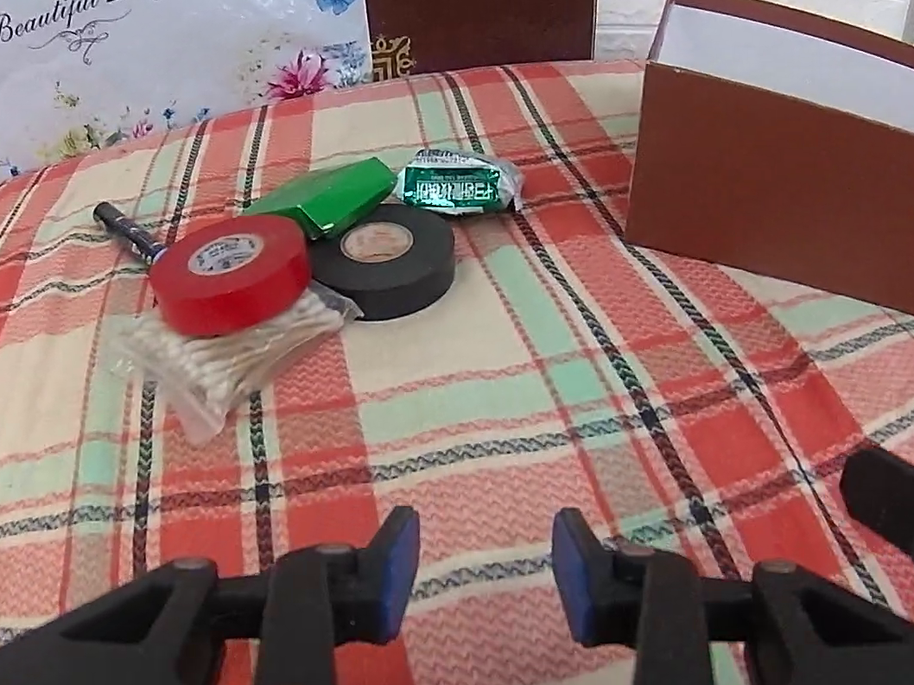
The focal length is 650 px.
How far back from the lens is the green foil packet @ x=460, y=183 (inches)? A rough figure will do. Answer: 13
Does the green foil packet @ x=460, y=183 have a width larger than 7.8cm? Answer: no
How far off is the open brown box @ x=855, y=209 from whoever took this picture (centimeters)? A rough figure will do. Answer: 27
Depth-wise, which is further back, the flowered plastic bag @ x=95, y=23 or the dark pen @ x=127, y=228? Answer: flowered plastic bag
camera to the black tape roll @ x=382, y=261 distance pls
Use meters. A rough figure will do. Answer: 0.29
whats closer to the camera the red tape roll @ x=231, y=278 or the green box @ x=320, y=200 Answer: red tape roll
